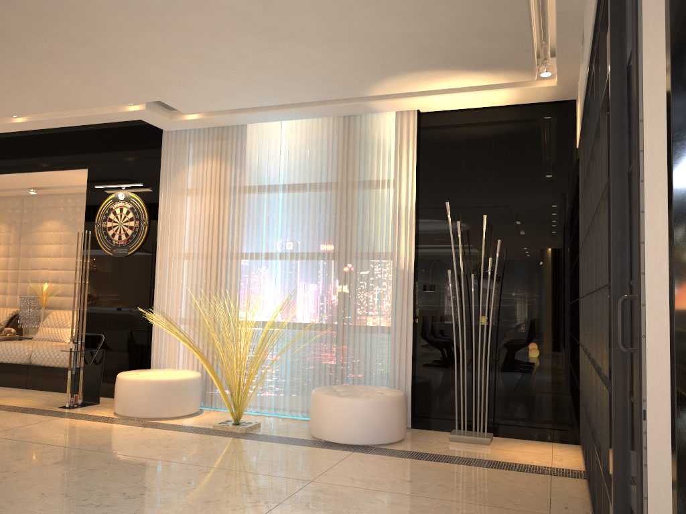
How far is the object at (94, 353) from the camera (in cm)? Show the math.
Opposite edges: (95, 333), (81, 366)
Actual span: about 33.0 cm
Span in pixels = sqrt((95 - 81)^2 + (366 - 333)^2) = 36 px
Focal length: about 590 px
Depth = focal length * actual span / span in pixels = 590 * 33.0 / 36 = 540.8 cm
